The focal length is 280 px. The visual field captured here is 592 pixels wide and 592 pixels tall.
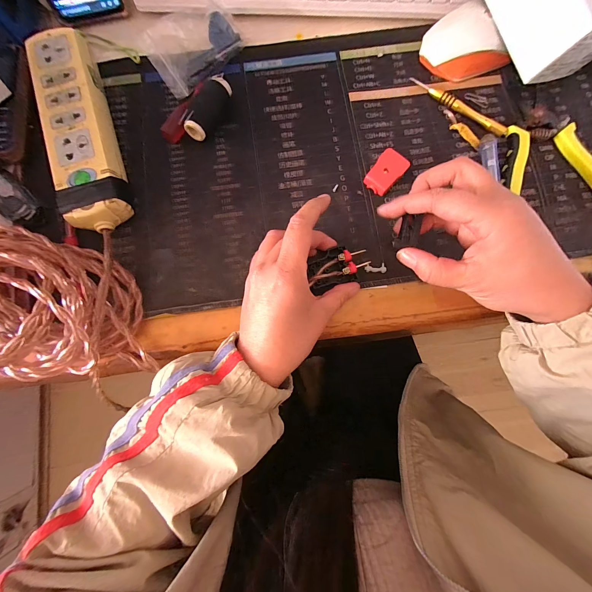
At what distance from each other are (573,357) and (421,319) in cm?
10.9

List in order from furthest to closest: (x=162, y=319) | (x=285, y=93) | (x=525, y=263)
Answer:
(x=285, y=93)
(x=162, y=319)
(x=525, y=263)

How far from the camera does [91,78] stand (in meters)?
0.28

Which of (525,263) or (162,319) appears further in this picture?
(162,319)

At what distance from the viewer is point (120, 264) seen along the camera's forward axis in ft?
0.86

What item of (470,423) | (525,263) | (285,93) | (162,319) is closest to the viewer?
(525,263)

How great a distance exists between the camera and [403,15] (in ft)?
1.02

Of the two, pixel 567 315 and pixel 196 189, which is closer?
pixel 567 315

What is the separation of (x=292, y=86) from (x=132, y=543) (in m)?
0.44

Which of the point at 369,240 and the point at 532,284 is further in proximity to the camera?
the point at 369,240

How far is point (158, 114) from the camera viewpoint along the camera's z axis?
301 mm

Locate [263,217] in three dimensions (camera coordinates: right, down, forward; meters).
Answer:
(-0.033, -0.080, 0.280)

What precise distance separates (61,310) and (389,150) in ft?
1.07

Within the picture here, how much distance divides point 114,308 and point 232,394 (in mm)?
144

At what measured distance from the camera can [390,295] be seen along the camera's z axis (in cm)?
27.2

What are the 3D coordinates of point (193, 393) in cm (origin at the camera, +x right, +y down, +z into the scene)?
(-7.2, 6.9, 19.5)

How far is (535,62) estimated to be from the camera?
26.3cm

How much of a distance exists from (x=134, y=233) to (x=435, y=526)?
375 millimetres

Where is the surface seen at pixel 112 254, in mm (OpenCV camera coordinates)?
(-172, -39, 260)

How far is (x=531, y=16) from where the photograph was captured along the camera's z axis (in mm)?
253

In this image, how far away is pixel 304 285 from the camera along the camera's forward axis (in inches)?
8.26

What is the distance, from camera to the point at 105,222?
258mm

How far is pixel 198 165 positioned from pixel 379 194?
0.624ft
